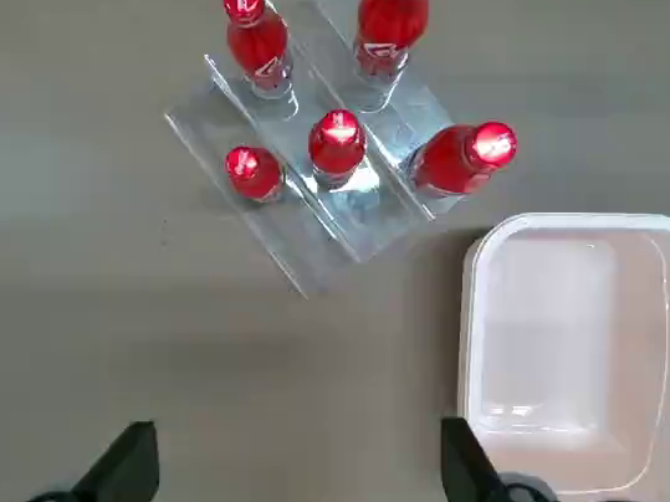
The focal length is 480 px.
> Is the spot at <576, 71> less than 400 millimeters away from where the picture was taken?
no
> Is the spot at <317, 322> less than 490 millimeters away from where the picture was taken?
no
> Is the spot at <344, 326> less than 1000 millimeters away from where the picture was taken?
yes
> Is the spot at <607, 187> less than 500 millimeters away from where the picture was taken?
no
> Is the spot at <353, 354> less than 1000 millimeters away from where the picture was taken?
yes
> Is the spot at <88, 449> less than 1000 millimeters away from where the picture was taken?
yes
